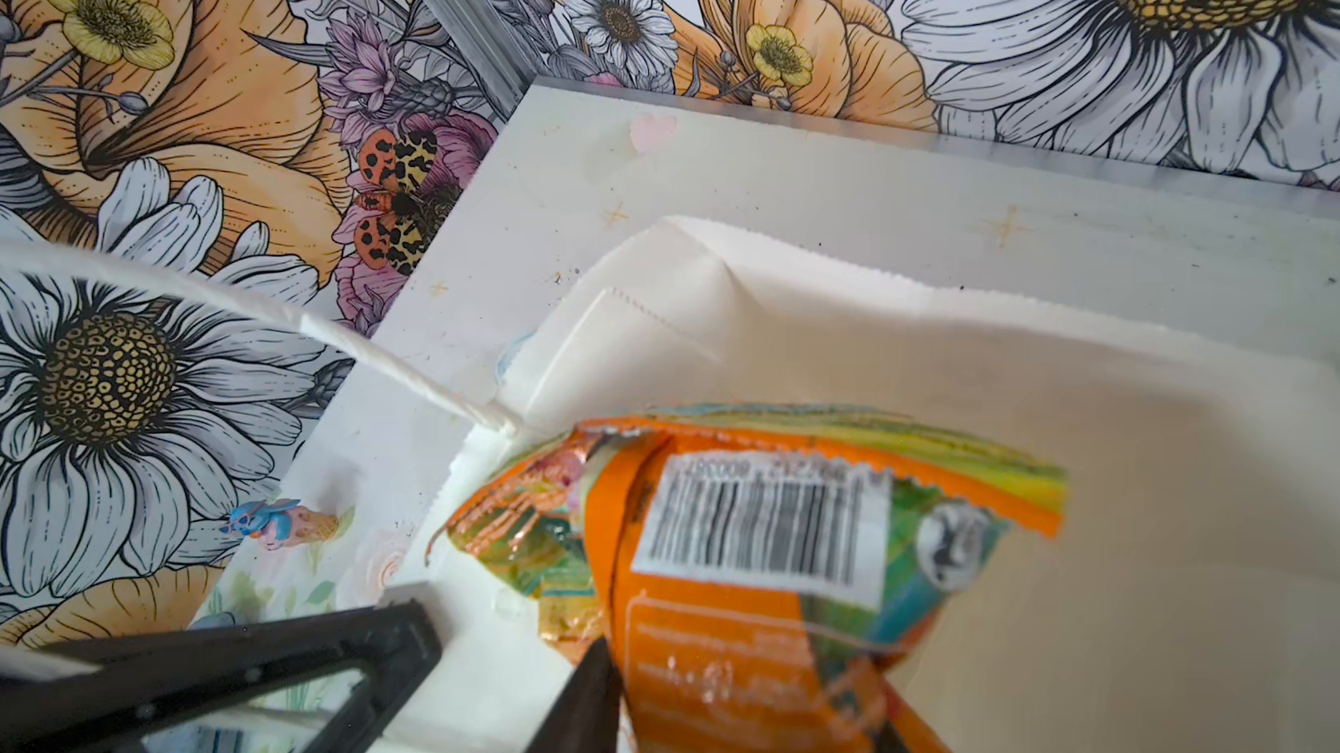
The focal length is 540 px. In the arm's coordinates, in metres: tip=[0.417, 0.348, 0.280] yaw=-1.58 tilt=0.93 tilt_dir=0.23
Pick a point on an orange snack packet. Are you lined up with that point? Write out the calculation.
Orange snack packet: pixel (731, 649)
Where the gripper would land if lowered straight down: (704, 668)
Gap right in the picture ≈ 0.012 m
Gap up in the picture ≈ 0.003 m
Picture right, in the arm's axes = (cos(yaw), sin(yaw)) = (cos(-1.58), sin(-1.58)) = (-0.009, -1.000)
Picture up, in the arm's axes = (-sin(yaw), cos(yaw)) = (1.000, -0.009)
Move = gap right × picture right + gap up × picture up = 0.012 × (-0.009, -1.000) + 0.003 × (1.000, -0.009) = (0.003, -0.012) m
Goal = tip + move = (0.417, 0.348) + (0.003, -0.012) = (0.420, 0.336) m
Length of the move = √(0.003² + (-0.012)²) = 0.012 m
Lined up (within 0.02 m)? 0.012 < 0.02, so yes
